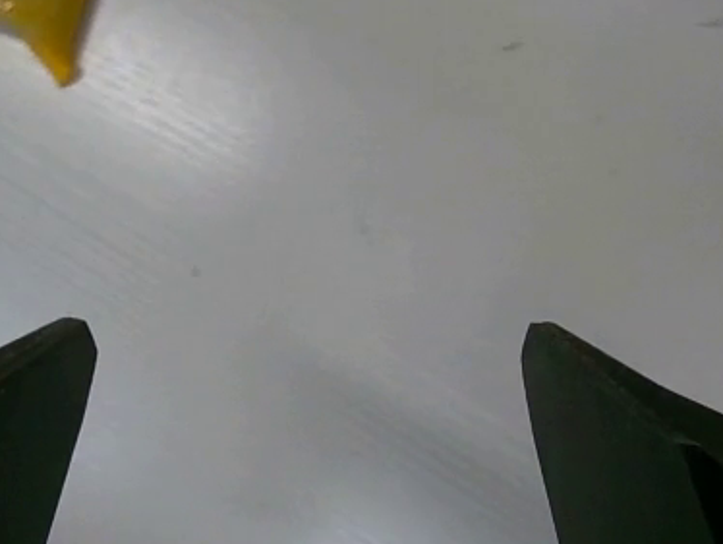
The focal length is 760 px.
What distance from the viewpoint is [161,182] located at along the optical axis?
31.5cm

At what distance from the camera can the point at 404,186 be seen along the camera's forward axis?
32.0 centimetres

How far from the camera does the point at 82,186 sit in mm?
313

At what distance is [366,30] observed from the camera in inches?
12.41

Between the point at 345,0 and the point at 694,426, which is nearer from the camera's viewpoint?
the point at 694,426

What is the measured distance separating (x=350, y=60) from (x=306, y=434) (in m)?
0.16

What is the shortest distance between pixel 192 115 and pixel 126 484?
0.16m

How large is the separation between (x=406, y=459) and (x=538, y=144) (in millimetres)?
145

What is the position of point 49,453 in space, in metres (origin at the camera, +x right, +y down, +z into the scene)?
(-0.054, 0.031, 0.129)

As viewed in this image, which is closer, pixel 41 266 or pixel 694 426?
pixel 694 426

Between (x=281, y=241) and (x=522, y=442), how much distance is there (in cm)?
13.4

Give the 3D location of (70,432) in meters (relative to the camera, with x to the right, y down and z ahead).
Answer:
(-0.054, 0.030, 0.140)

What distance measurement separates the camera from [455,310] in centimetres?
32.4

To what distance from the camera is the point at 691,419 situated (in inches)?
3.81

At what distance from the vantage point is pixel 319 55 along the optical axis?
31.5 centimetres

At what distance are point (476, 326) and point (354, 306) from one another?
2.06 inches

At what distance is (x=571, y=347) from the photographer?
12.8 cm

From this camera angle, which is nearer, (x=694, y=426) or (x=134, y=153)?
(x=694, y=426)

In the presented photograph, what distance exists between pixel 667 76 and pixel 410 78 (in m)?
0.11

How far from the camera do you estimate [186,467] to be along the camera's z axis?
1.058 ft

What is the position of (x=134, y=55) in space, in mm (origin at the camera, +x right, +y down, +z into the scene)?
(-95, -91, 311)
